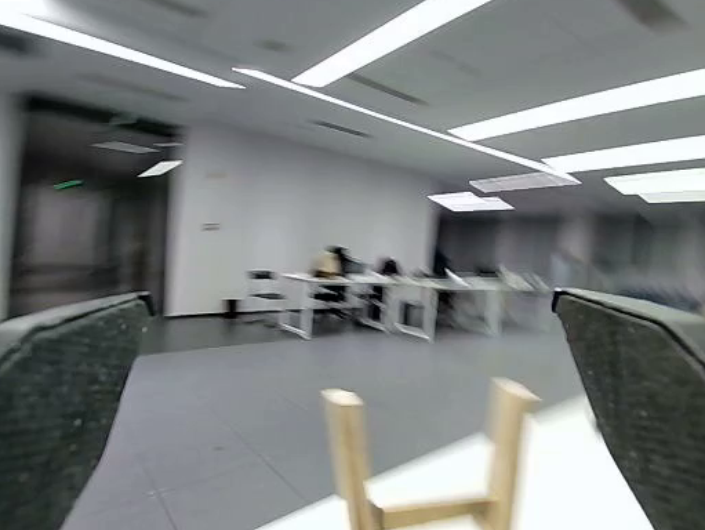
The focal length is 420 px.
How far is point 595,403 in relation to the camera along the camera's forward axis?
7.8 cm

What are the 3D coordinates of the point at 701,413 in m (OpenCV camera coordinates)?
(0.047, 0.020, 0.052)

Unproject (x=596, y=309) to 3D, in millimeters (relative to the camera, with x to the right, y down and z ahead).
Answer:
(47, 9, 77)

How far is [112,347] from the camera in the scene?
3.33 inches

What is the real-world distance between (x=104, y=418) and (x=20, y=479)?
0.080 ft

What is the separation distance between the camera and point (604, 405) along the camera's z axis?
0.241 feet

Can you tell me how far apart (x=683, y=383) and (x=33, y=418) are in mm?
91

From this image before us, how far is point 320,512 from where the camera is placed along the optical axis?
558 millimetres

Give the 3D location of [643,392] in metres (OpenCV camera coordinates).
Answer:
(0.046, 0.020, 0.063)

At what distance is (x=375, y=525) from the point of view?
1.007ft

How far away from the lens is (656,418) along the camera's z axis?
5.9 cm

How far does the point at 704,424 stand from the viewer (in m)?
0.052

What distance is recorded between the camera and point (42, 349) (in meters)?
0.064

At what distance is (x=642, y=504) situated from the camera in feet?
0.210
